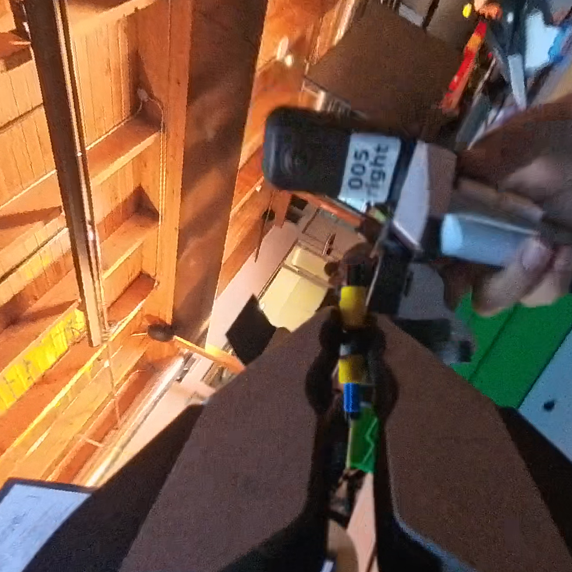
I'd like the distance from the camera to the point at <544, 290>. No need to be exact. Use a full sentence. The point at <544, 290> appears at a camera distance of 0.23 meters.
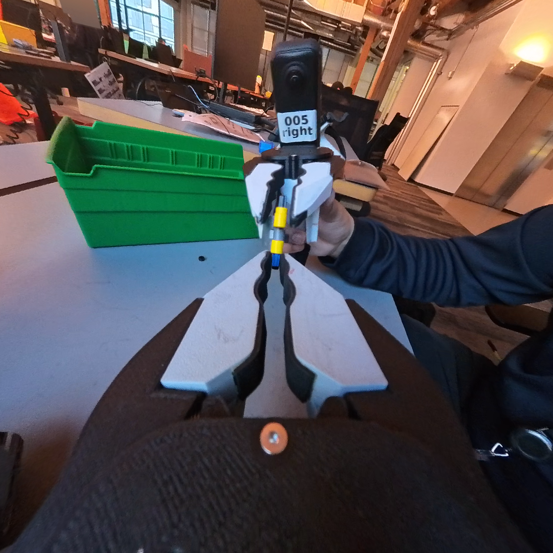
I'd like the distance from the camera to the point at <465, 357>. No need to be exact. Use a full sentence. The point at <465, 357> appears at a camera distance of 0.40 meters.
